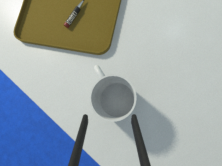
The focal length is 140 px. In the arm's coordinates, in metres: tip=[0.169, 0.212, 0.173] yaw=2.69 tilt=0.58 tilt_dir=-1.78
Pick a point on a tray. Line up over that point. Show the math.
Tray: pixel (58, 6)
Spot straight below the gripper: (121, 113)
Offset right in the picture ≈ -0.163 m
Offset up in the picture ≈ 0.274 m
Picture right, in the arm's axes = (cos(yaw), sin(yaw)) = (cos(2.69), sin(2.69)) = (-0.900, 0.436)
Picture up, in the arm's axes = (-sin(yaw), cos(yaw)) = (-0.436, -0.900)
Move = offset right × picture right + offset up × picture up = -0.163 × (-0.900, 0.436) + 0.274 × (-0.436, -0.900) = (0.027, -0.318) m
Goal = tip + move = (0.169, 0.212) + (0.027, -0.318) = (0.196, -0.106) m
Distance to move = √(0.027² + (-0.318)²) = 0.319 m
Already lined up (within 0.02 m)? 0.319 ≥ 0.02, so no
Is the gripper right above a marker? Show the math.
Marker: pixel (73, 15)
Spot straight below the gripper: (121, 113)
Offset right in the picture ≈ -0.114 m
Offset up in the picture ≈ 0.236 m
Picture right, in the arm's axes = (cos(yaw), sin(yaw)) = (cos(2.69), sin(2.69)) = (-0.900, 0.436)
Picture up, in the arm's axes = (-sin(yaw), cos(yaw)) = (-0.436, -0.900)
Move = offset right × picture right + offset up × picture up = -0.114 × (-0.900, 0.436) + 0.236 × (-0.436, -0.900) = (0.000, -0.262) m
Goal = tip + move = (0.169, 0.212) + (0.000, -0.262) = (0.169, -0.050) m
Distance to move = √(0.000² + (-0.262)²) = 0.262 m
Lined up (within 0.02 m)? 0.262 ≥ 0.02, so no
